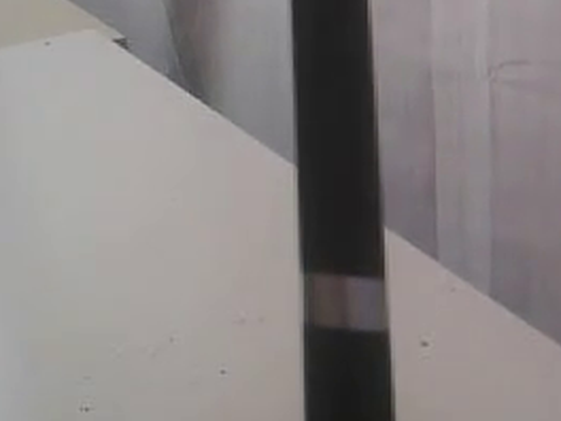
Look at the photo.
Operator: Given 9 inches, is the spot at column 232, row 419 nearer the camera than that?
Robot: No.
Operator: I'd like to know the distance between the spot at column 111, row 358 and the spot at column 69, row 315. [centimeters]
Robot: ~4.9 centimeters.
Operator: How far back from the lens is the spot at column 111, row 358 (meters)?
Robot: ~0.497 meters.
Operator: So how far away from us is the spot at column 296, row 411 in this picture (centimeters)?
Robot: ~45.1 centimeters.
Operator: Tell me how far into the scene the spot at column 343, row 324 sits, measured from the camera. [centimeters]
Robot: ~11.1 centimeters.
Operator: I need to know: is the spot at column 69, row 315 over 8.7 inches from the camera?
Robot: Yes.
